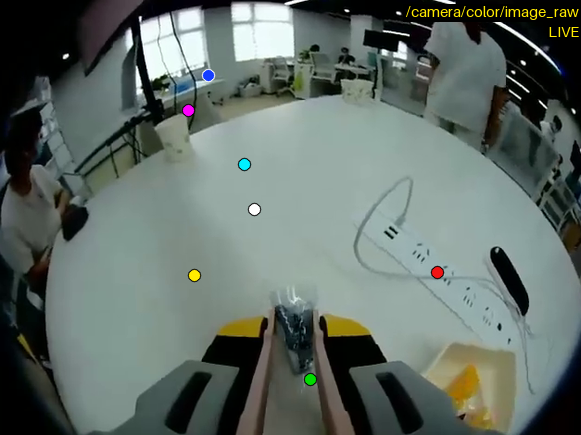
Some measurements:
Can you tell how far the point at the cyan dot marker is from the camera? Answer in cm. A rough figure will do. 31
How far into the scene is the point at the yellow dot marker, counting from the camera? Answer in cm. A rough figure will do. 18
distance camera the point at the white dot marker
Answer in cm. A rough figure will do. 24
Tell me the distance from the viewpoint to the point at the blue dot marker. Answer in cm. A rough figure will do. 314
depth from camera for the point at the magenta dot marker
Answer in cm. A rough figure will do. 167
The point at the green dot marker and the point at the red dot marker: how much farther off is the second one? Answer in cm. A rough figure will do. 5
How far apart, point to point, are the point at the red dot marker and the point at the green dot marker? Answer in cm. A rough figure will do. 17
